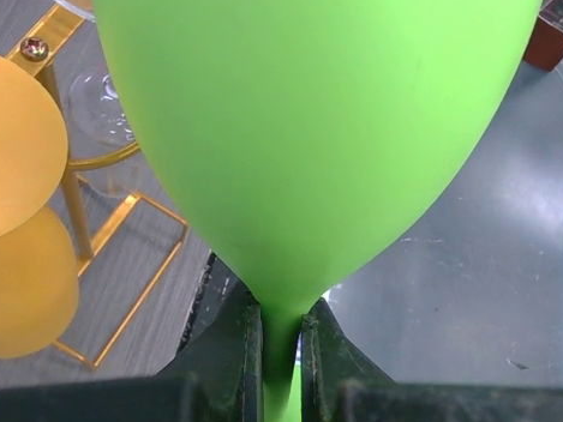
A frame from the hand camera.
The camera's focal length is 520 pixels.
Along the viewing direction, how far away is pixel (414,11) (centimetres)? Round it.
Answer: The depth is 7 centimetres.
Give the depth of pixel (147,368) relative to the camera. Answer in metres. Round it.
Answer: 0.47 metres, roughly.
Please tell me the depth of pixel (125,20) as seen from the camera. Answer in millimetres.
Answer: The camera is 77 millimetres from pixel (125,20).
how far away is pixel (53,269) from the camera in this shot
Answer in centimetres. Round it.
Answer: 25 centimetres.
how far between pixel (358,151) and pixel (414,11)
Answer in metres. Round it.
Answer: Looks like 0.02 metres.
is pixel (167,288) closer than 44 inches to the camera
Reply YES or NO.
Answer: YES
